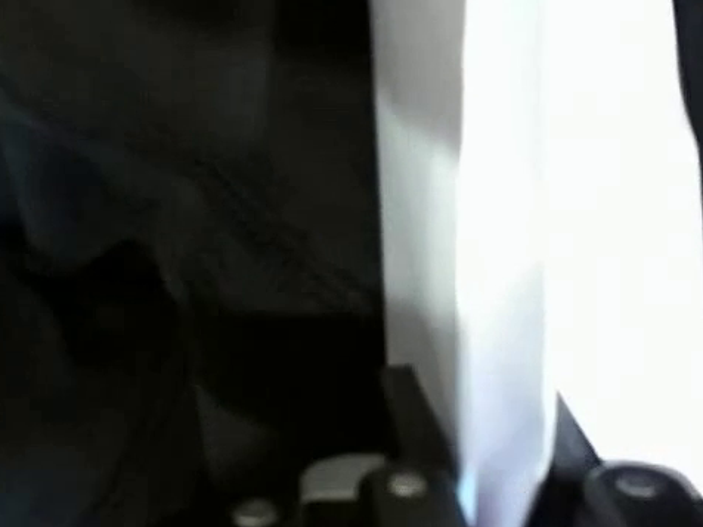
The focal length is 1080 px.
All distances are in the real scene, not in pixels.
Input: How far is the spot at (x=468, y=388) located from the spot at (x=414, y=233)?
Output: roughly 26 millimeters
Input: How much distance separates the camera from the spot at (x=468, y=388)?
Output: roughly 145 millimeters
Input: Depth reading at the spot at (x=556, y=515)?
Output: roughly 148 millimeters
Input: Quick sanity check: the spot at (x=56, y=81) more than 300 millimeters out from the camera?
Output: no
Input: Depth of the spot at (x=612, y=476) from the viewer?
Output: roughly 134 millimeters
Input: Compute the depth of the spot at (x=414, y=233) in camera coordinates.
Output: roughly 159 millimeters
